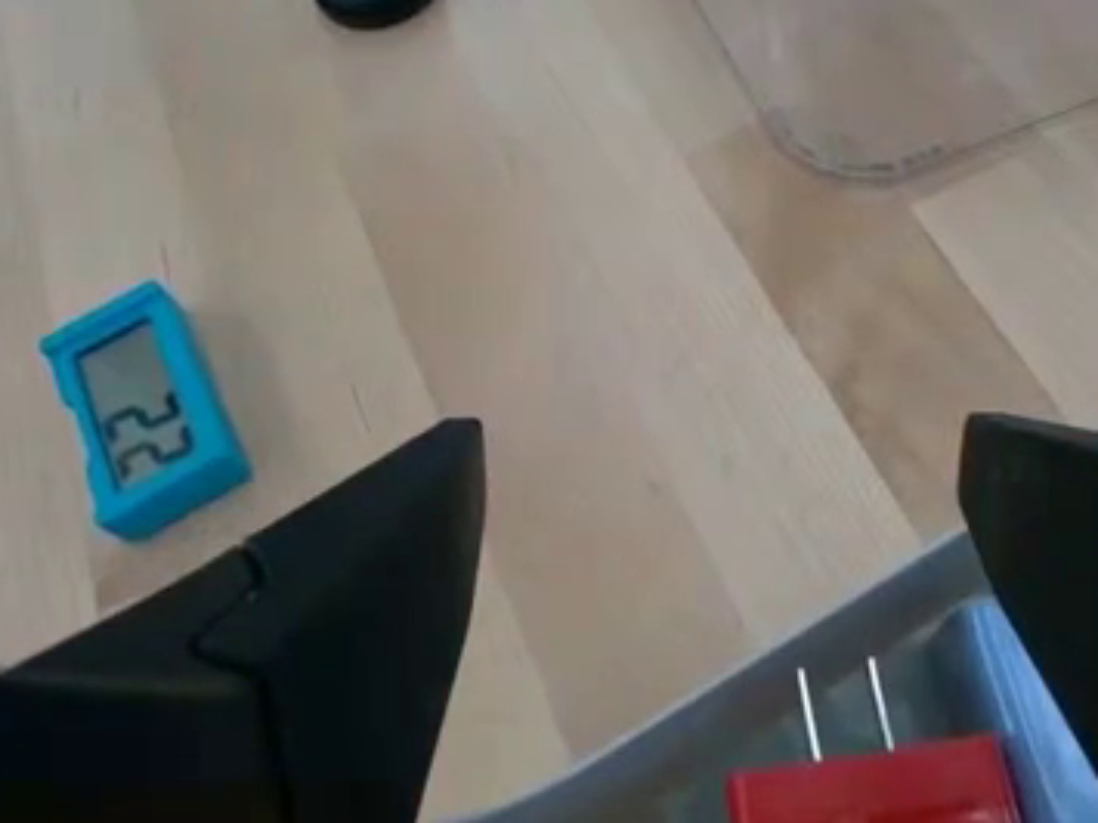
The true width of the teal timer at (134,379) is 3.5cm.
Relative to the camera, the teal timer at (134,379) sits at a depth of 26.7cm.
